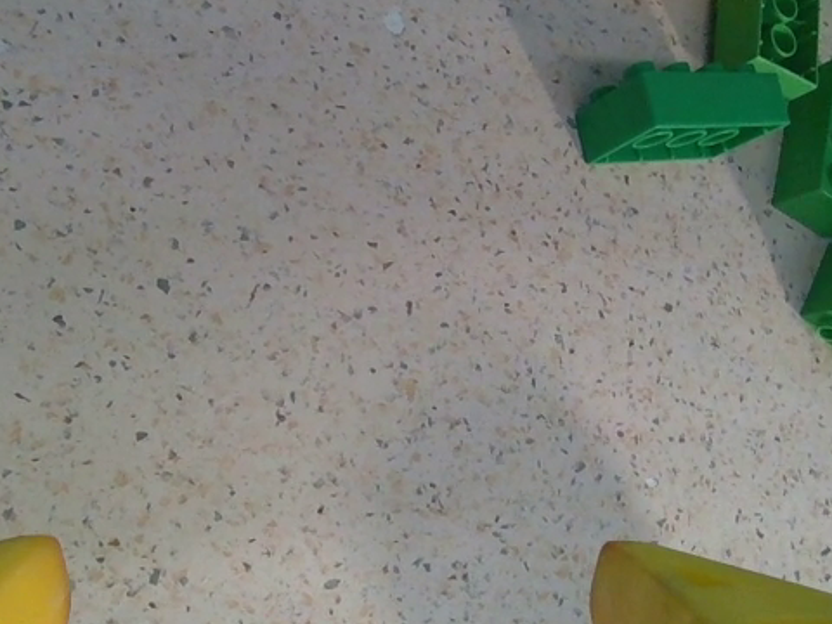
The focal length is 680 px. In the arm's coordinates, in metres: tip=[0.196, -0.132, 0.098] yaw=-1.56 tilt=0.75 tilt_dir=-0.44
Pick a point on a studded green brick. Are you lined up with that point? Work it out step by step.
Studded green brick: at (767, 0)
Where the gripper would land if lowered vertically: (201, 520)
Error right in the image ~ 0.204 m
Error up in the image ~ 0.189 m
Image right, in the arm's axes = (cos(yaw), sin(yaw)) = (cos(-1.56), sin(-1.56)) = (0.011, -1.000)
Image up, in the arm's axes = (-sin(yaw), cos(yaw)) = (1.000, 0.011)
Move = error right * image right + error up * image up = 0.204 * (0.011, -1.000) + 0.189 * (1.000, 0.011) = (0.191, -0.202) m
Target = tip + move = (0.196, -0.132) + (0.191, -0.202) = (0.387, -0.334) m
Length of the move = sqrt(0.191**2 + (-0.202)**2) = 0.278 m
Lined up (within 0.02 m)? 0.278 >= 0.02, so no
